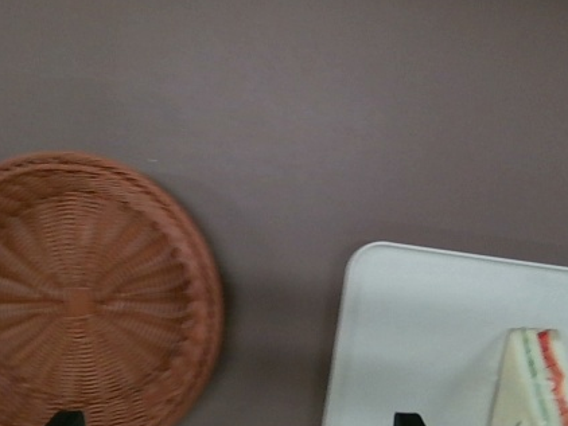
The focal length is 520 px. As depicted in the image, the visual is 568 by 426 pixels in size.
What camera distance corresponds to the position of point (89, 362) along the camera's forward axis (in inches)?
20.71

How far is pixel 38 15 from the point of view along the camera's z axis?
525 millimetres

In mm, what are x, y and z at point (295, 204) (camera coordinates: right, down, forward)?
(11, -7, 525)

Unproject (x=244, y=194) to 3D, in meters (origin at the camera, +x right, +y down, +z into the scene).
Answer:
(-0.040, -0.018, 0.525)

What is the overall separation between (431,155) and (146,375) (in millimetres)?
362

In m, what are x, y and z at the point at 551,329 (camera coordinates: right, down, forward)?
(0.271, 0.119, 0.520)

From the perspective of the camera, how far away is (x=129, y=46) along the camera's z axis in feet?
1.72

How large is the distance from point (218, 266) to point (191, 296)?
0.04 meters

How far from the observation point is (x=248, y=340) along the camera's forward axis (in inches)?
20.87

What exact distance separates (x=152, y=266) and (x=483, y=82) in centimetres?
37.1

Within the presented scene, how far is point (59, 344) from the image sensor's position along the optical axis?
527 mm

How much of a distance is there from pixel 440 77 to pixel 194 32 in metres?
0.24

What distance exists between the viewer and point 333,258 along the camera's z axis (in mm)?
525

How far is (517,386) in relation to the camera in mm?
513

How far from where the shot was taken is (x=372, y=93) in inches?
20.43

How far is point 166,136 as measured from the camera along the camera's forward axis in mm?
525

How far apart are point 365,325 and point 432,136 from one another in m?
0.20

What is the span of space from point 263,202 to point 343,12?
0.20 meters
